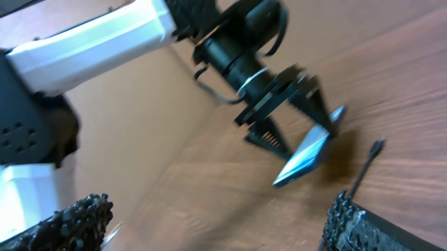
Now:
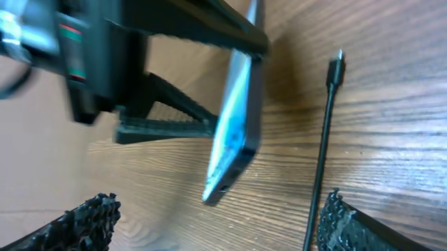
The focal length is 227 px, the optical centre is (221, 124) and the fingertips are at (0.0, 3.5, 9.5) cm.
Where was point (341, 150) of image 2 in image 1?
[367, 187]
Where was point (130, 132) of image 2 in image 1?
[255, 139]
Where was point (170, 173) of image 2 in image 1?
[240, 190]
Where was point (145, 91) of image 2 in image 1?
[264, 125]
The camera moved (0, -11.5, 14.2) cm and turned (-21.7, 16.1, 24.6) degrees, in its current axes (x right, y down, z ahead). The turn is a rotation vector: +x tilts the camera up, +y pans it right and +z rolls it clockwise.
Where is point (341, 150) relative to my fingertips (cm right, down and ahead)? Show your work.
Match in image 1: (367, 187)
Lens distortion: small
Corrected for the turn = (367, 187) rotated by (21.7, -16.1, -24.6) degrees = (285, 53)
Shift in y = 53 - 150 = -97 px
Pixels from centre = 53 - 124 = -71 px
Depth = (focal length × move down - pixels from centre × move ahead) / shift = (227 × (-11.5) - (-71) × 14.2) / (-97) = (-2610.5 - (-1008.2)) / (-97) = -1602.3 / (-97) = 16.5 cm
Right of the camera = (x - centre x) × depth / focal length = (341 - 221) × 16.5 / 227 = 8.7 cm
Down from the camera = (y - centre y) × depth / focal length = (150 - 124) × 16.5 / 227 = 1.9 cm
From the fingertips = (right, down, depth) - fingertips = (8.7, 1.9, 16.5) - (0.0, 3.5, 9.5) = (8.7, -1.6, 7.0) cm
Between the fingers? no
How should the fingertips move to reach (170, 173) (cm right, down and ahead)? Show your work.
Match in image 1: (240, 190)
Lens distortion: small
Corrected for the turn = (240, 190) rotated by (21.7, -16.1, -24.6) degrees = (184, 104)
Shift in y = 104 - 173 = -69 px
Pixels from centre = 104 - 124 = -20 px
Depth = (focal length × move down - pixels from centre × move ahead) / shift = (227 × (-11.5) - (-20) × 14.2) / (-69) = (-2610.5 - (-284)) / (-69) = -2326.5 / (-69) = 33.7 cm
Right of the camera = (x - centre x) × depth / focal length = (170 - 221) × 33.7 / 227 = -7.6 cm
Down from the camera = (y - centre y) × depth / focal length = (173 - 124) × 33.7 / 227 = 7.3 cm
From the fingertips = (right, down, depth) - fingertips = (-7.6, 7.3, 33.7) - (0.0, 3.5, 9.5) = (-7.6, 3.8, 24.2) cm
Between the fingers? no
